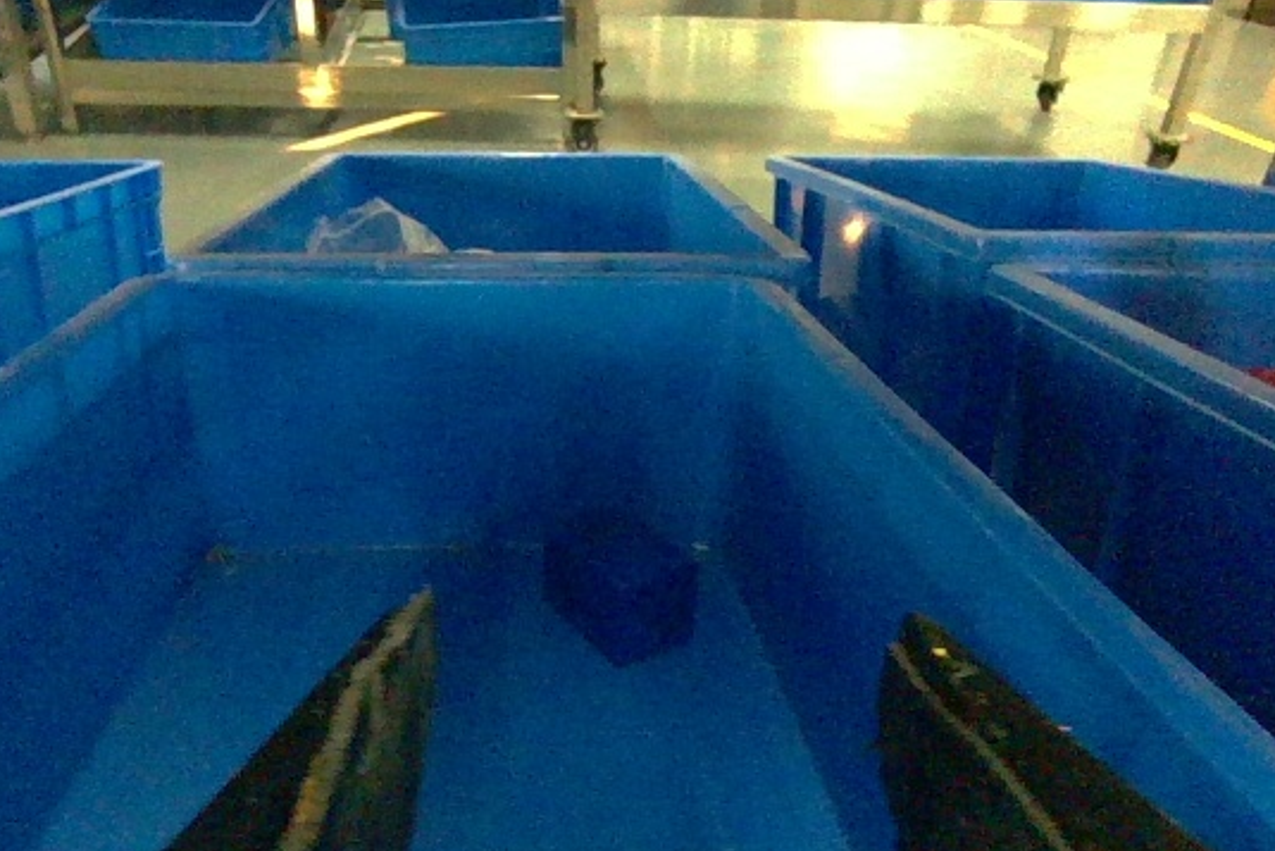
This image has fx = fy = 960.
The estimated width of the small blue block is 0.078 meters.
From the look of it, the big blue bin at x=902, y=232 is 0.644 meters from the camera.
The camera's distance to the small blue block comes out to 0.437 meters.
